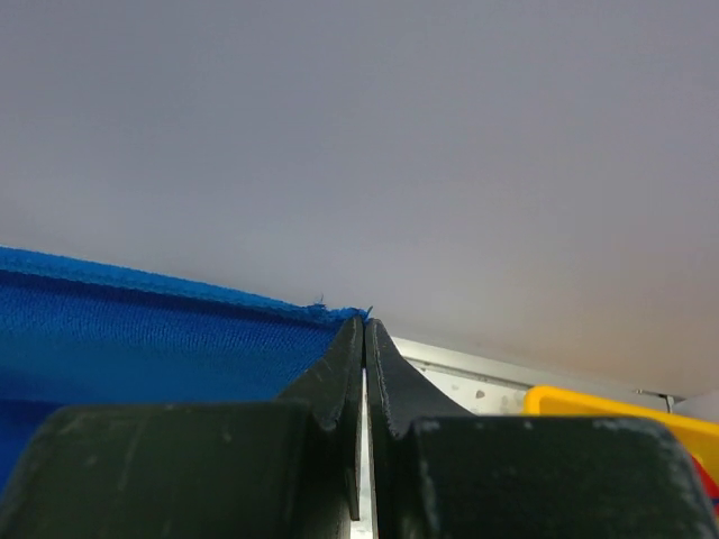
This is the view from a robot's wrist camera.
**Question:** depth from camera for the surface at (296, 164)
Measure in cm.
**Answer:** 31.7 centimetres

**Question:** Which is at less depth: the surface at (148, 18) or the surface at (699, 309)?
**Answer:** the surface at (148, 18)

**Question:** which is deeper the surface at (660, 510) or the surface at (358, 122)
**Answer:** the surface at (358, 122)

